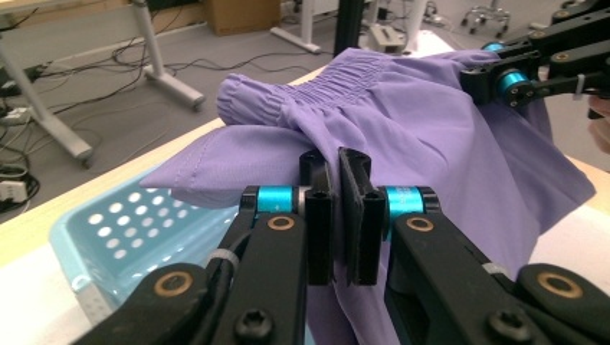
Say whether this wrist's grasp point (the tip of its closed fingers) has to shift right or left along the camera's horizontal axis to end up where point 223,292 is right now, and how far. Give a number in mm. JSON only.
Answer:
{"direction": "left", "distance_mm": 25}

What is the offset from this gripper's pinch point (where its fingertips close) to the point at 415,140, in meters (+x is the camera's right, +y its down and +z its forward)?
(0.040, -0.022, 0.027)

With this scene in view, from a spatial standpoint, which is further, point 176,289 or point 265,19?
point 265,19

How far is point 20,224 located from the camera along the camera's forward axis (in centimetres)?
31.9

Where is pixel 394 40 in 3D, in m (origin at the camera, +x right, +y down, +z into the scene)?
(0.556, -0.818, 1.931)

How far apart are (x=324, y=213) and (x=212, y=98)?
5.760ft

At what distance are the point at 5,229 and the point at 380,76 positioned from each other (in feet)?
1.28

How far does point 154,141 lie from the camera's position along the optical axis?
1422 mm

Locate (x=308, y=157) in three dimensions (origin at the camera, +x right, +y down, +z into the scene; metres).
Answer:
(0.001, -0.005, 0.102)

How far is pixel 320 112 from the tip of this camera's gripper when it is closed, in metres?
0.04

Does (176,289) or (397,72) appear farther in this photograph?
(397,72)

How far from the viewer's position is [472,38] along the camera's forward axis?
8.549 feet

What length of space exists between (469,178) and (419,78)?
64 millimetres

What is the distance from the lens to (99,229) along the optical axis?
236mm

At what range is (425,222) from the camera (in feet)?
0.24

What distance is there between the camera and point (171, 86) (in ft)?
5.35

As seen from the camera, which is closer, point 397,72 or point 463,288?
point 463,288

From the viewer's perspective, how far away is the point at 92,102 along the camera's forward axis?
1.61 meters

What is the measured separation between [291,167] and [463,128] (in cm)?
10.3

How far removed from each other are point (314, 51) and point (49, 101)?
158.7cm

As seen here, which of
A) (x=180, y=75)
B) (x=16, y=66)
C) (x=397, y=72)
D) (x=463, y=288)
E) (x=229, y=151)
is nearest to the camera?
(x=463, y=288)

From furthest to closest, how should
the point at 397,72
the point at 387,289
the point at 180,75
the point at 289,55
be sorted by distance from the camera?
the point at 289,55 → the point at 180,75 → the point at 397,72 → the point at 387,289

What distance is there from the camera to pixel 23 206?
115.2cm

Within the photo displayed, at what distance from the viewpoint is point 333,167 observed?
0.10m

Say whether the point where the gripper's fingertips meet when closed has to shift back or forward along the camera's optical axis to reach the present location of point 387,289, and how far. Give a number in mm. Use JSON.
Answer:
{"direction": "back", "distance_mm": 36}

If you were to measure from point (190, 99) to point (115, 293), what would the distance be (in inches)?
57.94

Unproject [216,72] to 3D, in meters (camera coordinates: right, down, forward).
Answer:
(-0.549, -0.620, 1.930)
